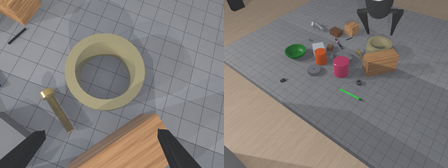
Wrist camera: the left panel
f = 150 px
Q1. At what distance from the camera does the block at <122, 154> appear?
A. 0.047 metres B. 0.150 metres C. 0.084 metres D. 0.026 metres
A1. B

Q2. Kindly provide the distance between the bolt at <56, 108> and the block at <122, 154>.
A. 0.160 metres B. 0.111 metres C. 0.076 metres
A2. B

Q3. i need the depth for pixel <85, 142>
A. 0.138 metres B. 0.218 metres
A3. B

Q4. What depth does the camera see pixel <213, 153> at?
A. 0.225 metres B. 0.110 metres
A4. A

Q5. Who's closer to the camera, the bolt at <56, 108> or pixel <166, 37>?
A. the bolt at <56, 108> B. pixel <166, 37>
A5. A

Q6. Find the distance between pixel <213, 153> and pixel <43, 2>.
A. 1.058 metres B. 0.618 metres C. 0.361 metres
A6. C

